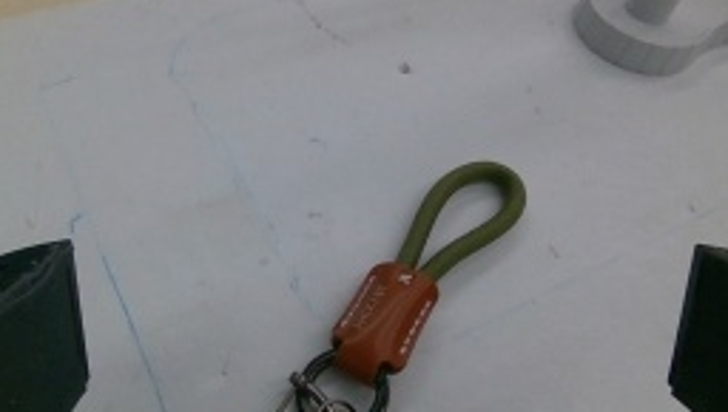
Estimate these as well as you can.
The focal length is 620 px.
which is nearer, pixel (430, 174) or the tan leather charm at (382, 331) tan leather charm at (382, 331)
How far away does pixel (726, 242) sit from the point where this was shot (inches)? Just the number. 9.5
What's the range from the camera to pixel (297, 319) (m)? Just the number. 0.196
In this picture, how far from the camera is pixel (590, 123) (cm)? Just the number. 26.9
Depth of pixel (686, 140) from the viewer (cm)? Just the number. 27.1
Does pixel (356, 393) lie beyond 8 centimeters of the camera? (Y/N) Y.
